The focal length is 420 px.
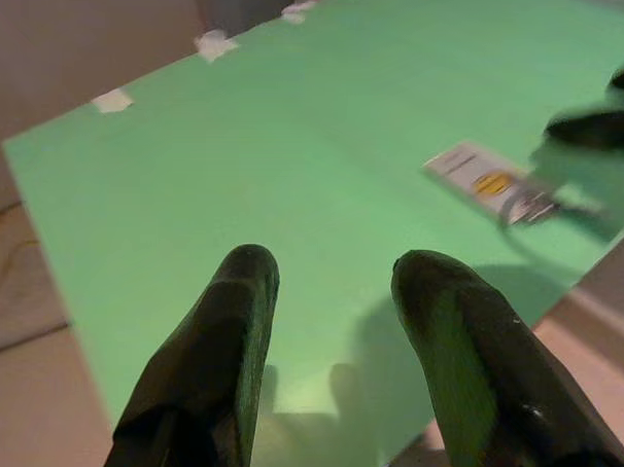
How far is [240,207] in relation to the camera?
30.5 centimetres

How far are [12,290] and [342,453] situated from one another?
0.90 metres

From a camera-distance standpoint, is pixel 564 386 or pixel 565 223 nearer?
pixel 564 386

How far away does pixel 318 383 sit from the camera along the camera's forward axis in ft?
0.72

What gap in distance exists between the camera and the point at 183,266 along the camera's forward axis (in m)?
0.28

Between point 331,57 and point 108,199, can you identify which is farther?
point 331,57

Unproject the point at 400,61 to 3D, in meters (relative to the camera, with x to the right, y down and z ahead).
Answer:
(0.085, -0.166, 0.400)

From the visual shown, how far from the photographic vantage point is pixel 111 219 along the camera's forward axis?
1.021 ft

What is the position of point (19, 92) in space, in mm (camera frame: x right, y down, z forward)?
(-620, -300, 861)

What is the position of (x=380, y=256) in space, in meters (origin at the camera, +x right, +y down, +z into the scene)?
(0.044, 0.015, 0.268)

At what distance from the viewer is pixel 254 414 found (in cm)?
8.1

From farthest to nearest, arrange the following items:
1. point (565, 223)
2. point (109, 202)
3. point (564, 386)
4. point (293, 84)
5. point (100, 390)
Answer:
point (293, 84)
point (109, 202)
point (565, 223)
point (100, 390)
point (564, 386)

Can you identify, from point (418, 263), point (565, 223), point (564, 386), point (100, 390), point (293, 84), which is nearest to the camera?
point (564, 386)

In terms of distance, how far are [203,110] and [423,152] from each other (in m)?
0.20

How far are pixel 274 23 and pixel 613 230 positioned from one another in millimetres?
399

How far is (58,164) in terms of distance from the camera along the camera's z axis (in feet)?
1.19

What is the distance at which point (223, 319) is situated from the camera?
6.6cm

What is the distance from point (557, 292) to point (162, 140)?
32.4cm

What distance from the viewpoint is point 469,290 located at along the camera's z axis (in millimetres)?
74

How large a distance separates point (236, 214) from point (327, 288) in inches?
3.64

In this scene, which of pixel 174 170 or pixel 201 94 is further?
pixel 201 94

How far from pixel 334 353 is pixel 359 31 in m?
0.36

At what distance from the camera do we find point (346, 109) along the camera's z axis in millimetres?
363
